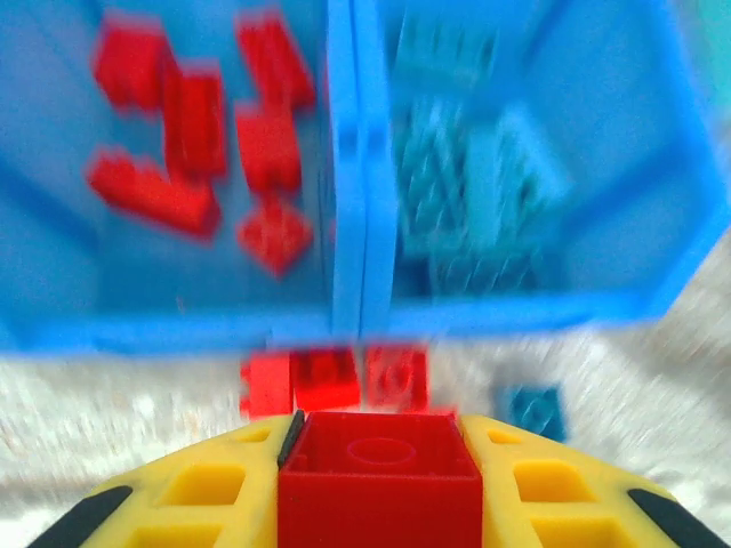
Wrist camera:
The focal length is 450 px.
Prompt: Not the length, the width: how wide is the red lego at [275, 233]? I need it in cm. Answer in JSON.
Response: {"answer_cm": 3.5}

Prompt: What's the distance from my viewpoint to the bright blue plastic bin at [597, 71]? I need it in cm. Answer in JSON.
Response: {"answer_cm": 24.3}

